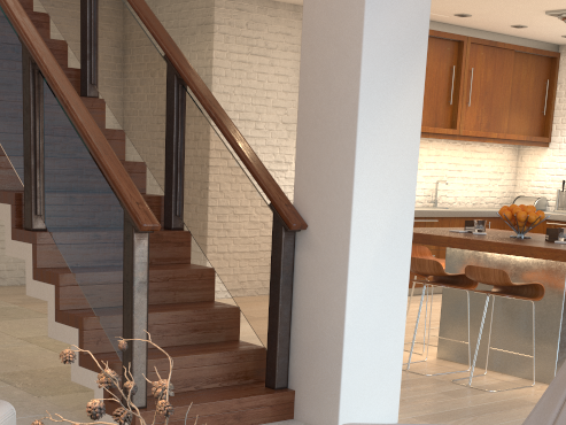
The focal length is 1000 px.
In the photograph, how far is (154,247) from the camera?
5852 mm

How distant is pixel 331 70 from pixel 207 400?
1725mm

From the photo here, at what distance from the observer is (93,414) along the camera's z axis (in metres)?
1.93

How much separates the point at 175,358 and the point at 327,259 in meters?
0.93

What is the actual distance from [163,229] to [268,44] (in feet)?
14.3

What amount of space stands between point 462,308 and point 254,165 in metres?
2.39

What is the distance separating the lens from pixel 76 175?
512cm

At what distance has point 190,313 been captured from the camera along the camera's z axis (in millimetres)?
5427

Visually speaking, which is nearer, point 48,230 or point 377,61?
point 377,61

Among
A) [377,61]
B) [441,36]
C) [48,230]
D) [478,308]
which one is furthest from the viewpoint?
[441,36]

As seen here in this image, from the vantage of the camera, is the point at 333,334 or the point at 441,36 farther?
the point at 441,36

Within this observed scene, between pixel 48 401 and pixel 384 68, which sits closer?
pixel 384 68

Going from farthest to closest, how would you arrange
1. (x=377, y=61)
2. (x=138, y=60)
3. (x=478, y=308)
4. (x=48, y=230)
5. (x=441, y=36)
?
1. (x=441, y=36)
2. (x=478, y=308)
3. (x=138, y=60)
4. (x=48, y=230)
5. (x=377, y=61)

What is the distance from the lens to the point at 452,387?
248 inches

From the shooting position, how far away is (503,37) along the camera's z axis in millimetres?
11641

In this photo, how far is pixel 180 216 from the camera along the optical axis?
19.7 feet

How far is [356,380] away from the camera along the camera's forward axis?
5.09 metres

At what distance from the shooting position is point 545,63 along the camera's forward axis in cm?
1225

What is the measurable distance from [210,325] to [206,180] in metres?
0.84

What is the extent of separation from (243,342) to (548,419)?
102 inches

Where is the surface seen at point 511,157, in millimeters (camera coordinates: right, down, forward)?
(2793, -639, 12617)

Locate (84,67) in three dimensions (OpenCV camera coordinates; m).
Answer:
(-1.28, -0.91, 6.75)

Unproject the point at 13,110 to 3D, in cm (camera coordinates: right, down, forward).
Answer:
(-146, -53, 564)
